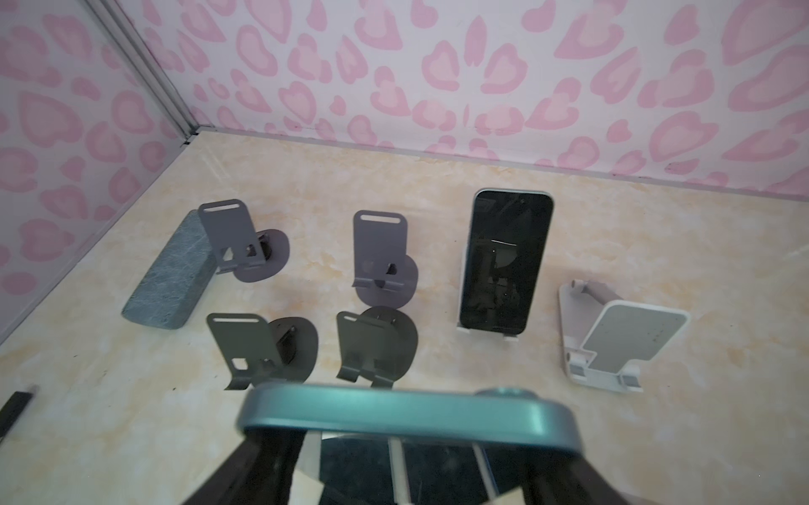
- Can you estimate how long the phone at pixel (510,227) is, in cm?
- 14.4 centimeters
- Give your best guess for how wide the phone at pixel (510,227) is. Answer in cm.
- 7.0 centimeters
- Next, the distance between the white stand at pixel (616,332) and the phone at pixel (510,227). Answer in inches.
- 5.1 inches
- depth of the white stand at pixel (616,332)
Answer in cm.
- 25.6 centimeters
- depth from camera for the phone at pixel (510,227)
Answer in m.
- 0.264 meters
